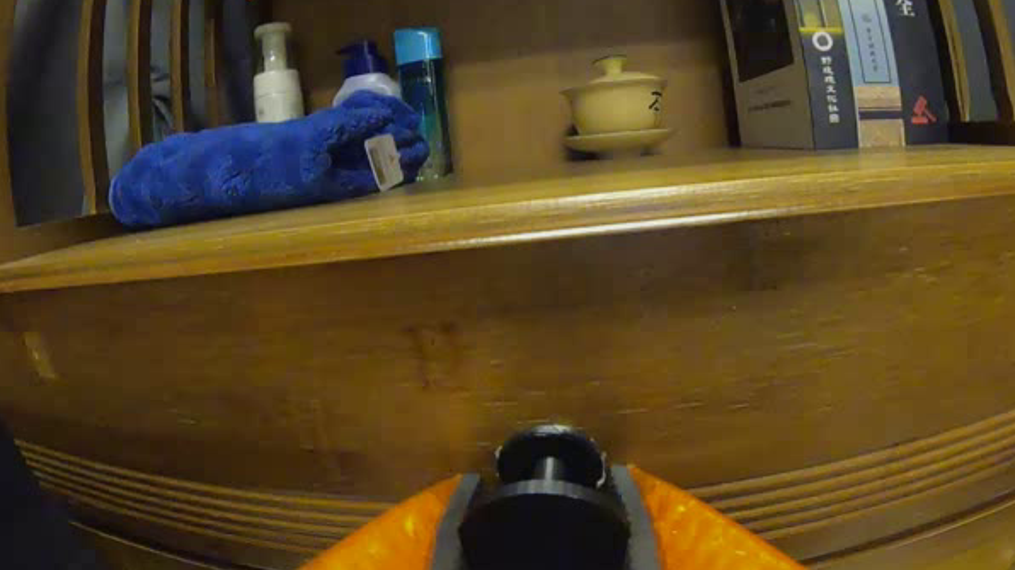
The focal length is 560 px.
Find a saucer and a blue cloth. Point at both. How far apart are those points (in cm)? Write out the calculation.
Saucer: pixel (634, 140), depth ≈ 41.9 cm
Blue cloth: pixel (263, 165), depth ≈ 26.0 cm
Difference in the image plane ≈ 22.1 cm
Depth difference = 41.9 − 26.0 = 15.9 cm
Straight-line distance = √(difference in the image plane² + depth difference²) = √(22.1² + 15.9²) = 27.2 cm
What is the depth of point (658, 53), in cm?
47.8
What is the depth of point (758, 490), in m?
0.15
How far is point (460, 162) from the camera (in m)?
0.51
